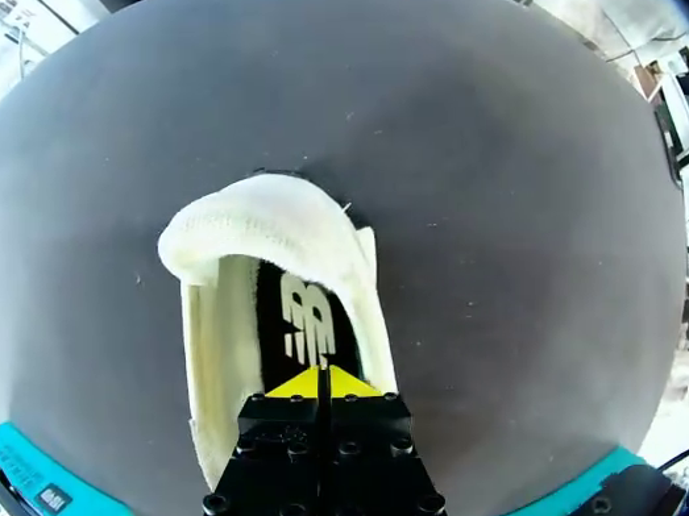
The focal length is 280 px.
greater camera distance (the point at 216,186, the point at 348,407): point at 216,186
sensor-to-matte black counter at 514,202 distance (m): 0.184
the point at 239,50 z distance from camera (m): 0.171
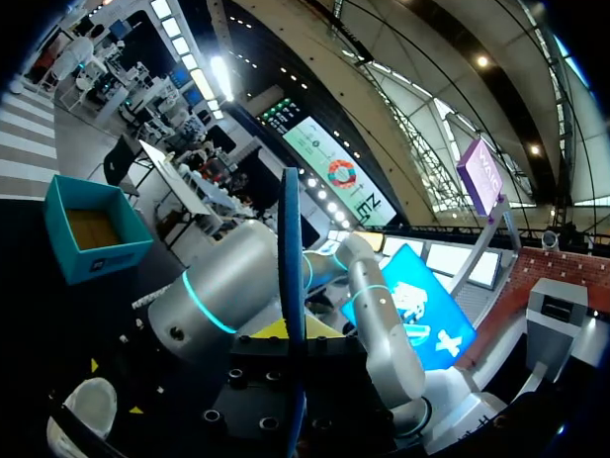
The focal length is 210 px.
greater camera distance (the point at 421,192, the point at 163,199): point at 421,192
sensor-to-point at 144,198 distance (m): 2.296
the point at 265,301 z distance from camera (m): 0.217
